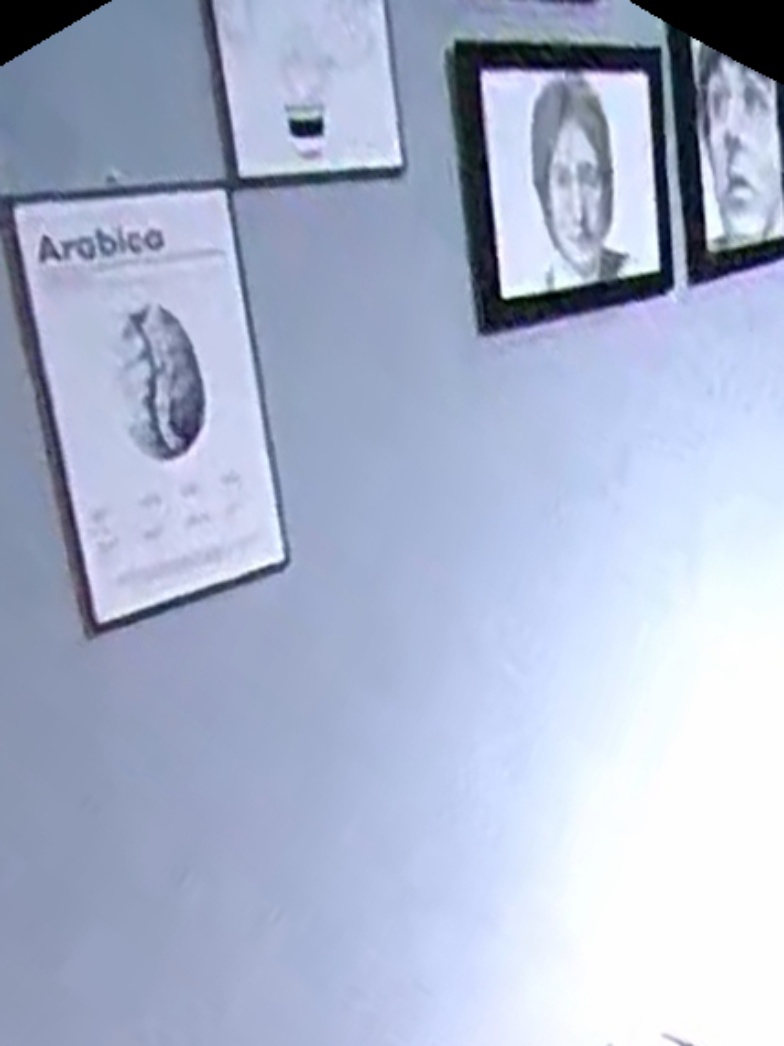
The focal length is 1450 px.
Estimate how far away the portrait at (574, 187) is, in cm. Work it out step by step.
Edges: (561, 43), (561, 319)
Real size ~ 28.1 cm
Apparent size = 319 - 43 = 276 px
Distance = focal length * real size / apparent size = 1450 * 28.1 / 276 = 147.6 cm
